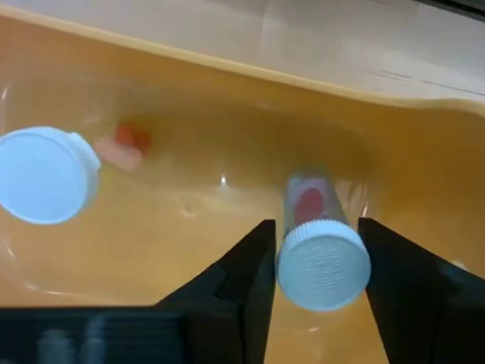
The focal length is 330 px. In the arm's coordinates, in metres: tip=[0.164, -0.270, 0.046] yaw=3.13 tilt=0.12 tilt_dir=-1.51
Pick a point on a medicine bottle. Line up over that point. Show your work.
Medicine bottle: pixel (318, 252)
Going straight down, the gripper lands at: (324, 237)
Offset right in the picture ≈ -0.004 m
Offset up in the picture ≈ 0.004 m
Picture right, in the arm's axes = (cos(yaw), sin(yaw)) = (cos(3.13), sin(3.13)) = (-1.000, 0.012)
Picture up, in the arm's axes = (-sin(yaw), cos(yaw)) = (-0.012, -1.000)
Move = offset right · picture right + offset up · picture up = -0.004 · (-1.000, 0.012) + 0.004 · (-0.012, -1.000) = (0.004, -0.004) m
New position = tip + move = (0.164, -0.270) + (0.004, -0.004) = (0.168, -0.274) m
Distance to move = √(0.004² + (-0.004)²) = 0.006 m
Lined up before the move (within 0.02 m)? 0.006 < 0.02, so yes
